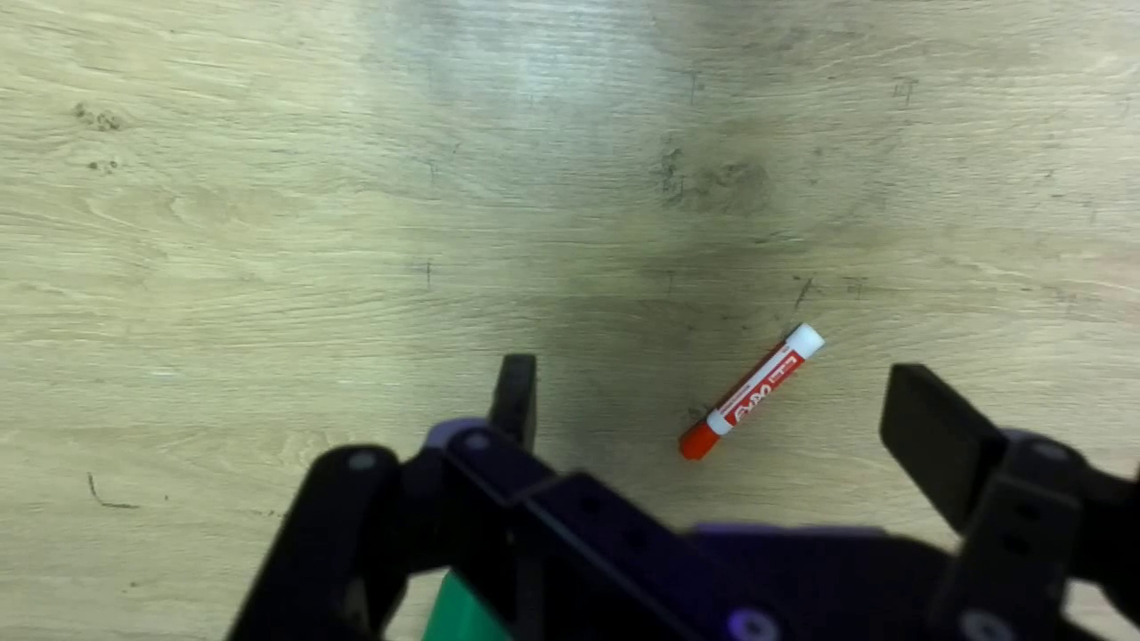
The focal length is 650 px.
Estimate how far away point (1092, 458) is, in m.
0.47
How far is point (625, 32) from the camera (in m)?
0.36
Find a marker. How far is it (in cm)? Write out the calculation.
Location: (802, 344)
Opposite edges: (683, 454), (815, 331)
Apparent span = √((815 − 683)² + (454 − 331)²) = 180 px
Physical span ≈ 12.1 cm
Distance from the camera = focal length × physical span ÷ apparent span = 650 × 12.1 ÷ 180 = 43.7 cm
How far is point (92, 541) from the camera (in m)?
0.48
